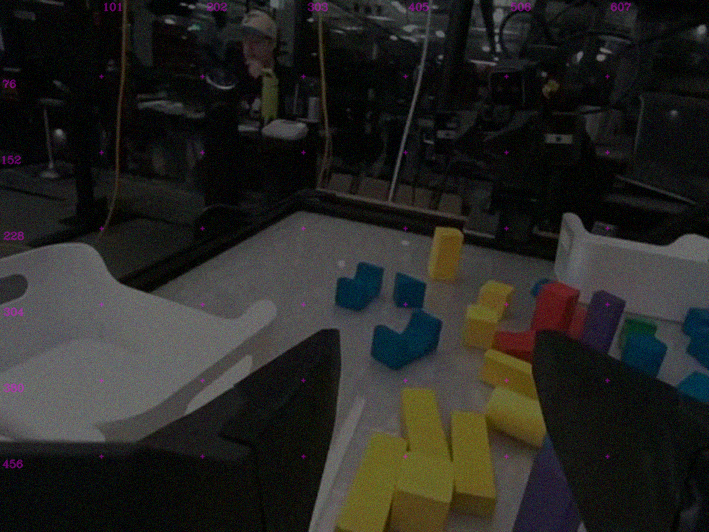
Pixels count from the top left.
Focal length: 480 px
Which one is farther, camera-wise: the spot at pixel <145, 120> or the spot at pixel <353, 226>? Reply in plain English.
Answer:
Of the spot at pixel <145, 120> and the spot at pixel <353, 226>, the more distant from the viewpoint is the spot at pixel <145, 120>.
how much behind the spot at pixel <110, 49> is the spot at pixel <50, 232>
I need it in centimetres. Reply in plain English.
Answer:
The difference in camera distance, the spot at pixel <50, 232> minus the spot at pixel <110, 49>, is 46 cm.
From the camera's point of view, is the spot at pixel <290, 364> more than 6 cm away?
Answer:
yes
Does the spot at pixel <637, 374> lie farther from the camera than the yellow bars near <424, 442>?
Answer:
no
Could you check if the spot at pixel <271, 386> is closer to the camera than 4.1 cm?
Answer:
no
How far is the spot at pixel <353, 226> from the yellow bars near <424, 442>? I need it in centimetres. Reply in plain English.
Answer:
From the spot at pixel <353, 226> to the yellow bars near <424, 442> it is 48 cm.
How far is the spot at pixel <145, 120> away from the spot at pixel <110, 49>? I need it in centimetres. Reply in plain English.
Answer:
The distance of the spot at pixel <145, 120> from the spot at pixel <110, 49> is about 38 cm.
